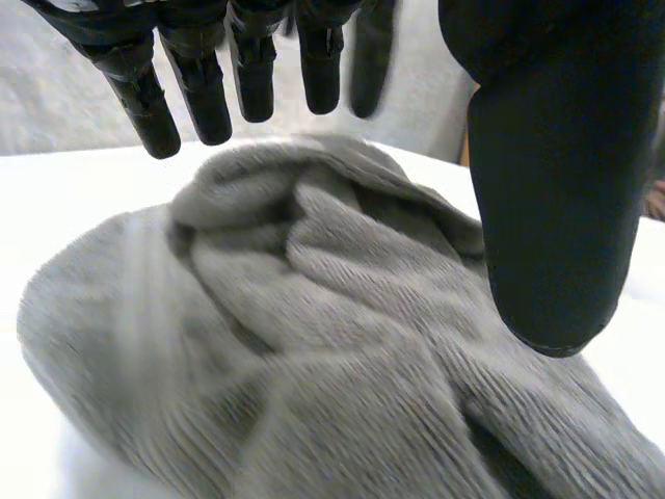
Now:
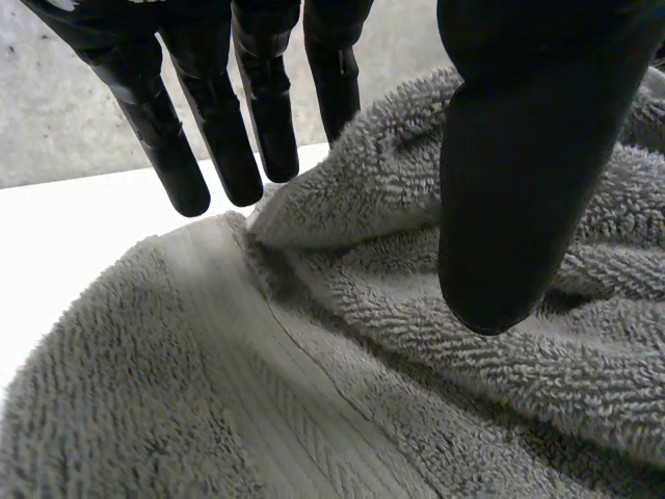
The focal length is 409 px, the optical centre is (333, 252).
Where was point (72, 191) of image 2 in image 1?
[101, 161]
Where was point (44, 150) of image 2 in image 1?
[85, 126]
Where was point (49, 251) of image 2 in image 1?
[75, 206]
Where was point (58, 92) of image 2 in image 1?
[99, 82]
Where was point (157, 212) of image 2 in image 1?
[157, 185]
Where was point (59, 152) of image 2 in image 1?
[96, 128]
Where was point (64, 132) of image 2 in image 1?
[101, 113]
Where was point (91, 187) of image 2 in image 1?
[116, 159]
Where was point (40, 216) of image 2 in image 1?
[74, 179]
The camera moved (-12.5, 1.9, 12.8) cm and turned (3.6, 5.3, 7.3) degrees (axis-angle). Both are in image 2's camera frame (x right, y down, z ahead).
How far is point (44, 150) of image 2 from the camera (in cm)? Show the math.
In image 1: (85, 126)
Lens distortion: small
Without the rotation = (85, 126) rotated by (-3.6, -5.3, -7.3) degrees = (21, 183)
Shift in y = 183 − 150 = 33 px
Pixels from centre = 183 − 252 = -69 px
Depth = (focal length × move down − pixels from centre × move ahead) ÷ shift = (409 × 1.9 − (-69) × 12.8) ÷ 33 = (777.1 − (-883.2)) ÷ 33 = 1660.3 ÷ 33 = 50.3 cm
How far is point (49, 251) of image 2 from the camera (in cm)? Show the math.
In image 1: (75, 206)
Lens distortion: small
Without the rotation = (75, 206) rotated by (-3.6, -5.3, -7.3) degrees = (17, 267)
Shift in x = 17 − 49 = -32 px
Pixels from centre = 17 − 333 = -316 px
Depth = (focal length × move right − pixels from centre × move ahead) ÷ shift = (409 × (-12.5) − (-316) × 12.8) ÷ (-32) = (-5112.5 − (-4044.8)) ÷ (-32) = -1067.7 ÷ (-32) = 33.4 cm
